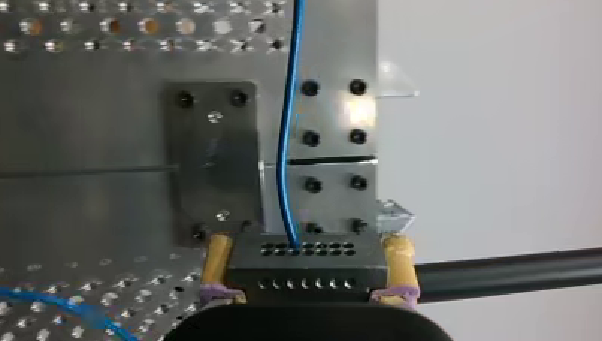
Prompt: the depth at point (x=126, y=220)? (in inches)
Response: 10.6 in

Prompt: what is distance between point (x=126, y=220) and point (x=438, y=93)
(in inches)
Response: 8.9 in

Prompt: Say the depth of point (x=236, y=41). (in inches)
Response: 10.3 in

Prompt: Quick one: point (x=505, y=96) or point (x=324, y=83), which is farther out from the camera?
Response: Point (x=505, y=96)

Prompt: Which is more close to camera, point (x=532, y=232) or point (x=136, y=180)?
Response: Point (x=136, y=180)

